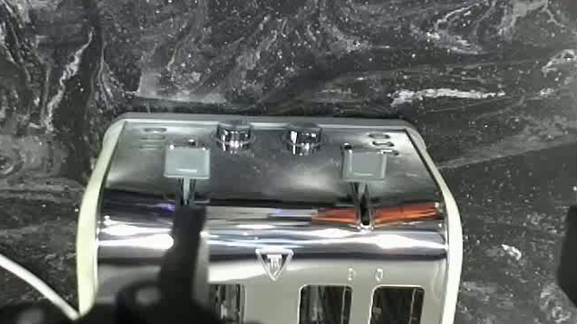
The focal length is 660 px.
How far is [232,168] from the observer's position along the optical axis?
491 millimetres

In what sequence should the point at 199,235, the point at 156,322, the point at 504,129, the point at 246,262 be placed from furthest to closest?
1. the point at 504,129
2. the point at 246,262
3. the point at 199,235
4. the point at 156,322

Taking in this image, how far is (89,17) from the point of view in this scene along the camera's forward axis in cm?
53.5

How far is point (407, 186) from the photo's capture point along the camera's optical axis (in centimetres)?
47.9

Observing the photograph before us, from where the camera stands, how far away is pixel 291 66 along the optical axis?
0.564 metres

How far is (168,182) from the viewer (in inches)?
18.43

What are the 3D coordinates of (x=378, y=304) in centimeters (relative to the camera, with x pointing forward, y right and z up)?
(47.2, 6.4, -10.2)

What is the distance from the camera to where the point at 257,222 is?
447mm

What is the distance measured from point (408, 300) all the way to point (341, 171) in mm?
106

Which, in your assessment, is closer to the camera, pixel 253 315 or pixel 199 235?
pixel 199 235

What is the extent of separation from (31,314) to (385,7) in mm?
487

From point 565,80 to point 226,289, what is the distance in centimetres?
35.3

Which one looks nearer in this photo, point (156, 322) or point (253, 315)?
point (156, 322)

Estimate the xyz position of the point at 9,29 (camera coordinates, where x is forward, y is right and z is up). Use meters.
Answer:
(0.534, -0.232, 0.111)

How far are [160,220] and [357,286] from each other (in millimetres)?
142

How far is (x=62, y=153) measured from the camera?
22.76 inches

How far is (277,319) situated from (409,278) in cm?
9.7

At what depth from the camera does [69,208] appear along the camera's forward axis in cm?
59.9

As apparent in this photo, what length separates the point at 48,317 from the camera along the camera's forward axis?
0.106 m

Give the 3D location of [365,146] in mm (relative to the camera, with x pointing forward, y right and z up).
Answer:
(533, 62, 12)

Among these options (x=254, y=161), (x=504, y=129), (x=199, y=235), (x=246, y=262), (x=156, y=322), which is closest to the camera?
(x=156, y=322)

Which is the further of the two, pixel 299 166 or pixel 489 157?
pixel 489 157

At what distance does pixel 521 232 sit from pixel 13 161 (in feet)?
1.572
